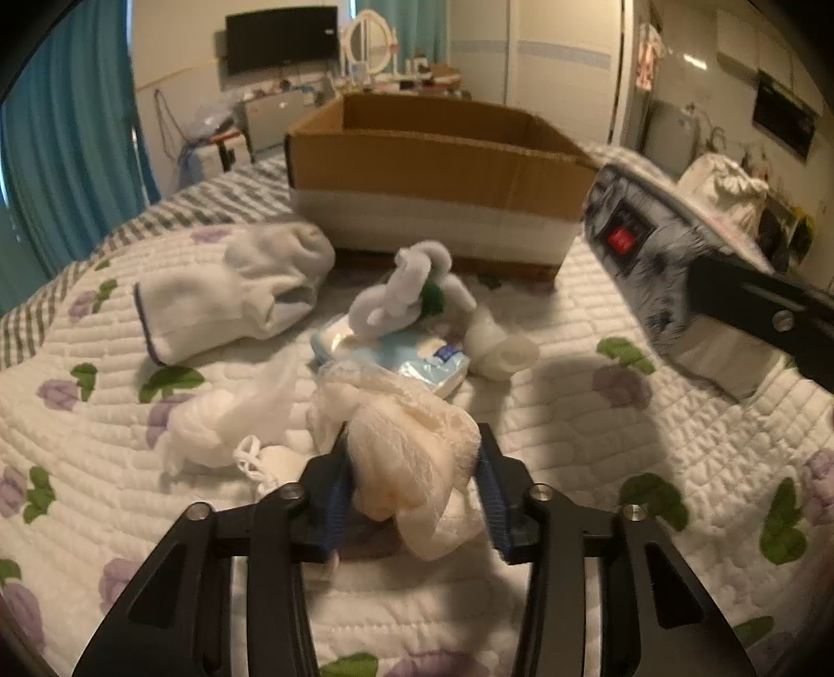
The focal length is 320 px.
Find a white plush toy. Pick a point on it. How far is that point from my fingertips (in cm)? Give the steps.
Where the fingertips would meet: at (413, 434), depth: about 13.1 cm
White plush toy: at (383, 309), depth: about 15.7 cm
Ahead = object depth - fingertip depth = 15.7 - 13.1 = 2.6 cm
Right of the fingertips: about -1.5 cm
Down from the fingertips: about -5.5 cm
Straight-line distance = sqrt(ahead^2 + right^2 + down^2) = sqrt(2.6^2 + (-1.5)^2 + (-5.5)^2) = 6.3 cm
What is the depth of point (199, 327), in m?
0.155
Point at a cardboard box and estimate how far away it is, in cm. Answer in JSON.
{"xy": [389, 172], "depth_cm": 17.4}
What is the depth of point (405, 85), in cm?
158.3
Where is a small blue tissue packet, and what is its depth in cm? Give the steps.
Position in the image: (415, 353)
Edge pixels: (320, 330), (466, 372)
Size in pixels = sqrt((466 - 320)^2 + (372 - 330)^2) = 152 px
Actual size: about 8.1 cm
Depth = focal length * actual size / size in pixels = 320 * 8.1 / 152 = 17.1 cm
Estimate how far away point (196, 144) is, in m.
1.096
